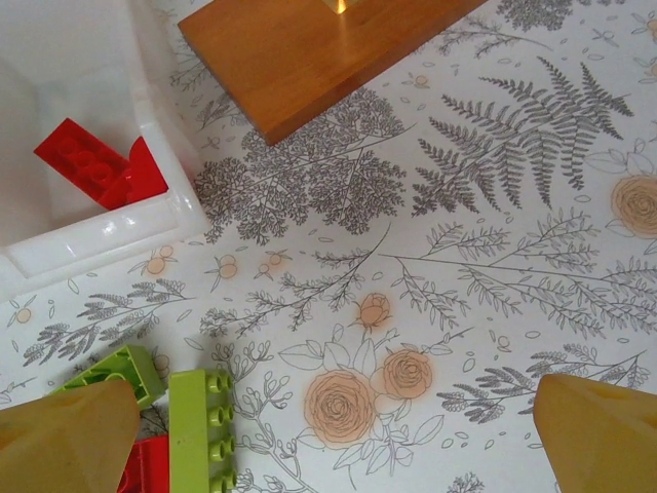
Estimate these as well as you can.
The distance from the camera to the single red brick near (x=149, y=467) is 0.20 m.
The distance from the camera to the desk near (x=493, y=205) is 0.25 m.
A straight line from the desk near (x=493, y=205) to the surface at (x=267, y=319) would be 0.15 m long.
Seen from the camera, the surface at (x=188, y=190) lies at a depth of 0.21 m.
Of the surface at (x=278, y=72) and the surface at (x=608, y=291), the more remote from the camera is the surface at (x=278, y=72).
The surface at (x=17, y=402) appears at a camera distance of 0.24 m.
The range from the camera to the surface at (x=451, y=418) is 0.21 m.
